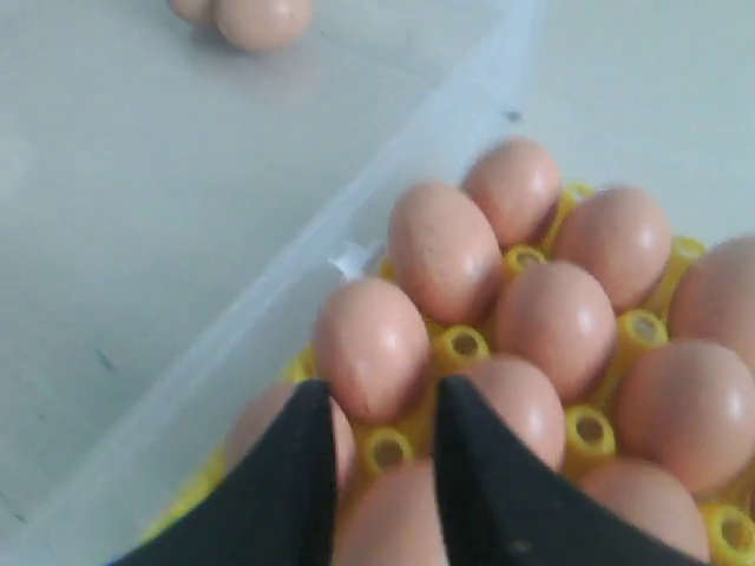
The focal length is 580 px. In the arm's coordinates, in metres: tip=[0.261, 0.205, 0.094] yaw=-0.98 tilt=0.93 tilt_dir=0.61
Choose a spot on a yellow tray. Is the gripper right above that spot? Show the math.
Yellow tray: pixel (459, 346)
Going straight down, the gripper lands at: (378, 480)
Gap right in the picture ≈ 0.030 m
Gap up in the picture ≈ 0.052 m
Picture right, in the arm's axes = (cos(yaw), sin(yaw)) = (cos(-0.98), sin(-0.98)) = (0.557, -0.830)
Picture up, in the arm's axes = (-sin(yaw), cos(yaw)) = (0.830, 0.557)
Move = gap right × picture right + gap up × picture up = 0.030 × (0.557, -0.830) + 0.052 × (0.830, 0.557) = (0.060, 0.004) m
Goal = tip + move = (0.261, 0.205) + (0.060, 0.004) = (0.321, 0.209) m
Length of the move = √(0.060² + 0.004²) = 0.060 m
Lined up (within 0.02 m)? 0.060 ≥ 0.02, so no
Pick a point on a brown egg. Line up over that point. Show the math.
Brown egg: pixel (395, 519)
Going straight down, the gripper lands at: (378, 480)
Gap right in the picture ≈ 0.005 m
Gap up in the picture ≈ -0.011 m
Picture right, in the arm's axes = (cos(yaw), sin(yaw)) = (cos(-0.98), sin(-0.98)) = (0.557, -0.830)
Picture up, in the arm's axes = (-sin(yaw), cos(yaw)) = (0.830, 0.557)
Move = gap right × picture right + gap up × picture up = 0.005 × (0.557, -0.830) + (-0.011) × (0.830, 0.557) = (-0.006, -0.010) m
Goal = tip + move = (0.261, 0.205) + (-0.006, -0.010) = (0.255, 0.195) m
Length of the move = √((-0.006)² + (-0.010)²) = 0.012 m
Already lined up (within 0.02 m)? 0.012 < 0.02, so yes
